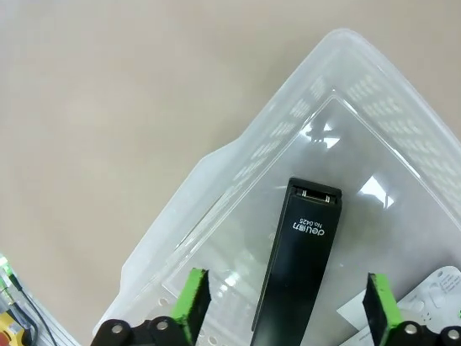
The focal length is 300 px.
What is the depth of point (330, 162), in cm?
18.5
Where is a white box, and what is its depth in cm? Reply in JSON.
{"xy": [437, 310], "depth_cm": 15.2}
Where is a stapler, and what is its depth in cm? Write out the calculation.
Location: (299, 264)
Edges: (266, 273), (319, 286)
Size in the image = sqrt((319 - 266)^2 + (286 - 273)^2) = 55 px
Physical size: about 3.3 cm
Distance = focal length * physical size / size in the image = 300 * 3.3 / 55 = 18.0 cm
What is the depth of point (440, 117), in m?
0.167
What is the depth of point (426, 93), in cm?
16.5
